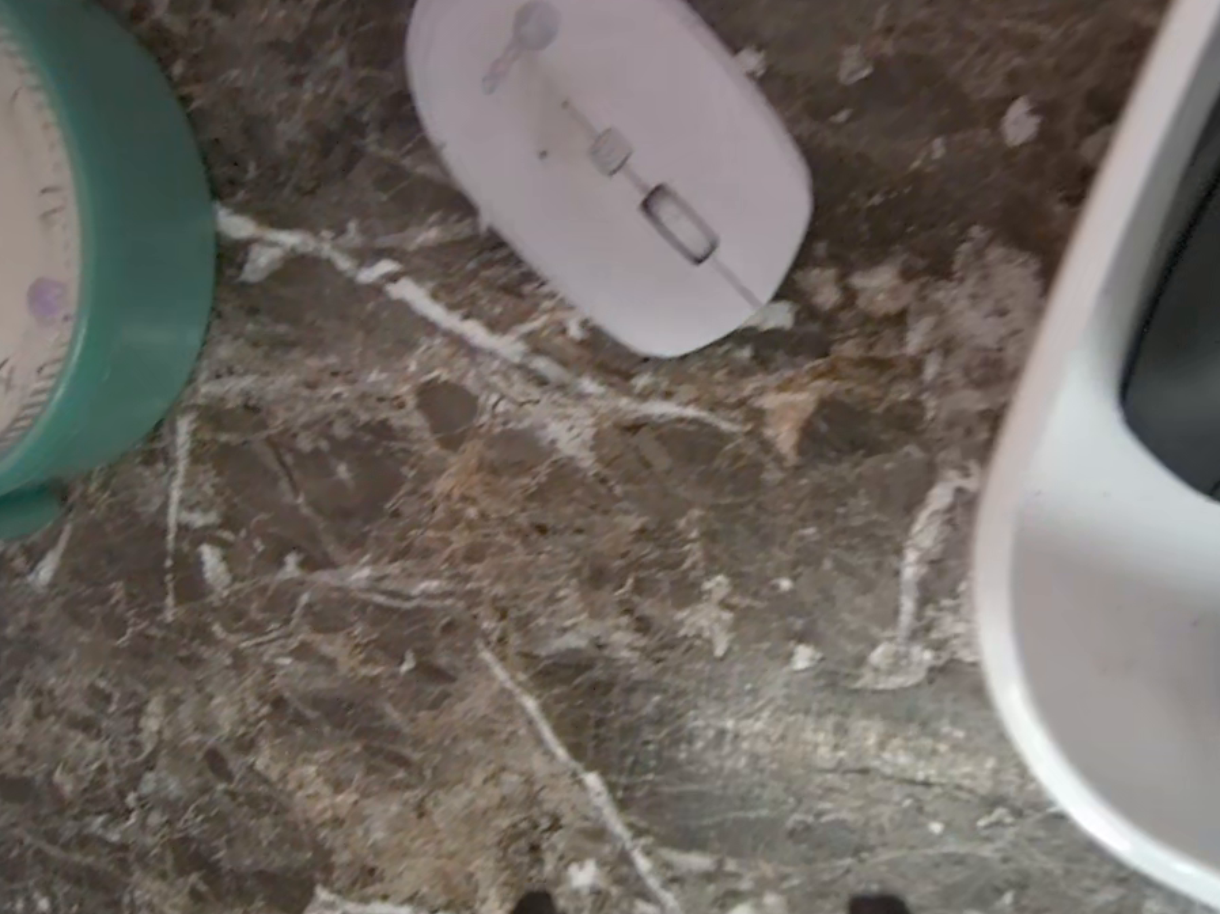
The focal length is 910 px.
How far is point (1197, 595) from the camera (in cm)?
19.8
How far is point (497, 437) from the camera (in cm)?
22.5
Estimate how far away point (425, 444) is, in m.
0.229
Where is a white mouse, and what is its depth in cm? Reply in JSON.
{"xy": [620, 151], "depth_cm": 18.2}
